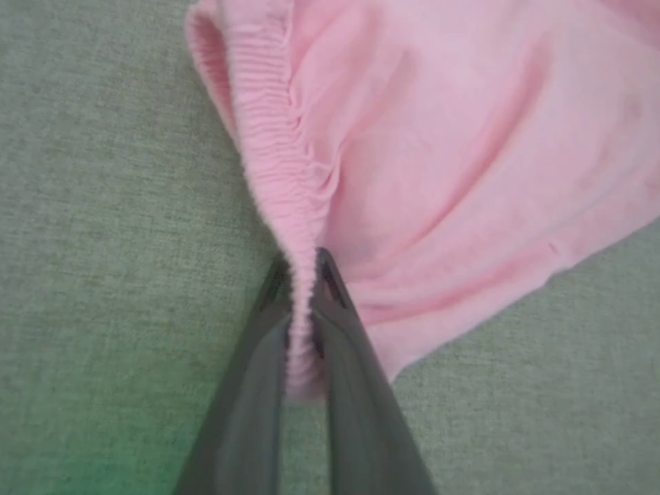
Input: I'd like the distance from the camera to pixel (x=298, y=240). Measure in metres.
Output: 0.091
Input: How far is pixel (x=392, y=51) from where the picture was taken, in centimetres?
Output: 11.4
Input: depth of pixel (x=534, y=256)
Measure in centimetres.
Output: 12.9
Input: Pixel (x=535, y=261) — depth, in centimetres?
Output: 12.9
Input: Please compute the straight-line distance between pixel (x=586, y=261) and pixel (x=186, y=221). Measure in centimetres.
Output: 15.9
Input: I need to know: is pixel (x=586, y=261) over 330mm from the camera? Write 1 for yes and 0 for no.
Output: 0
